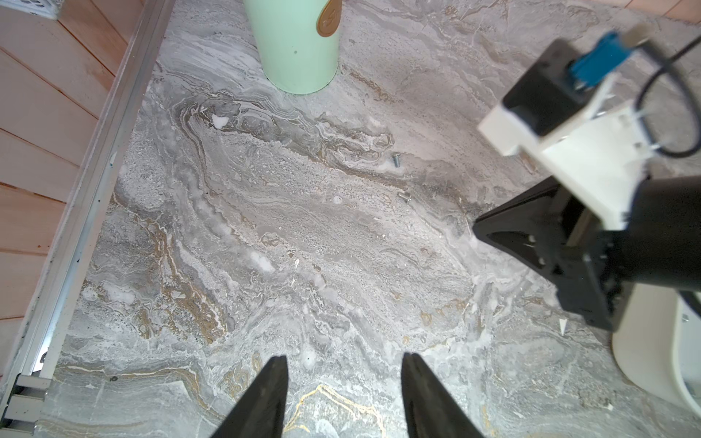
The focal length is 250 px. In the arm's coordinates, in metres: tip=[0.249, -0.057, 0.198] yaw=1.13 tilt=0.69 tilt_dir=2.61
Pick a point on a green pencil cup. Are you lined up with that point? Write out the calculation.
Green pencil cup: pixel (293, 26)
Where the gripper would land if lowered vertically: (332, 310)
Gap right in the image ≈ -0.043 m
Gap up in the image ≈ 0.260 m
Image right, in the arm's axes = (cos(yaw), sin(yaw)) = (cos(1.13), sin(1.13)) = (0.427, 0.904)
Image up, in the arm's axes = (-sin(yaw), cos(yaw)) = (-0.904, 0.427)
Move = gap right × image right + gap up × image up = -0.043 × (0.427, 0.904) + 0.260 × (-0.904, 0.427) = (-0.253, 0.072) m
New position = tip + move = (0.249, -0.057) + (-0.253, 0.072) = (-0.004, 0.015) m
Length of the move = √((-0.253)² + 0.072²) = 0.263 m
Lined up (within 0.02 m)? 0.263 ≥ 0.02, so no
